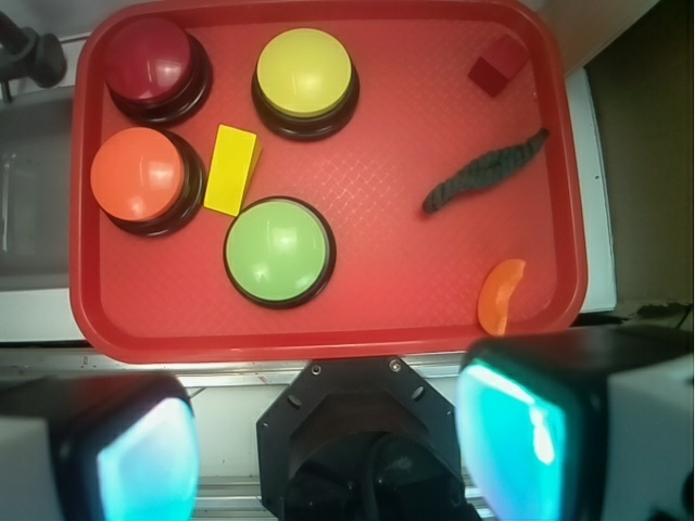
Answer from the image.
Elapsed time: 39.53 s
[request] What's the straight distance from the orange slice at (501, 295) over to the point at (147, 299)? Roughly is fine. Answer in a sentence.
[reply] That's roughly 29 cm.
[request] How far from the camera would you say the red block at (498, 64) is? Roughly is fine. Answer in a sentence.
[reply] The depth is 29 cm.
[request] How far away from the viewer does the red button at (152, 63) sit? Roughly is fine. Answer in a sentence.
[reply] Its depth is about 27 cm.
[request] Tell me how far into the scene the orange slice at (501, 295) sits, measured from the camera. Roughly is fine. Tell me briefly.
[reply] 28 cm from the camera.
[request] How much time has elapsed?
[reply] 39.53 seconds
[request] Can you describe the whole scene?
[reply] A red tray holds red, yellow, orange and green domed buttons on its left side, along with a yellow block. On the right side are a small red block, a dark wrinkled elongated object and a curved orange piece. Parts of a gripper with glowing bluish surfaces are visible along the bottom.
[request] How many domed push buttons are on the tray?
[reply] There are four domed push buttons.
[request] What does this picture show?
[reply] It shows a tray seen from above, holding domed push buttons, blocks and a few other small objects, with a robot gripper at the bottom edge.
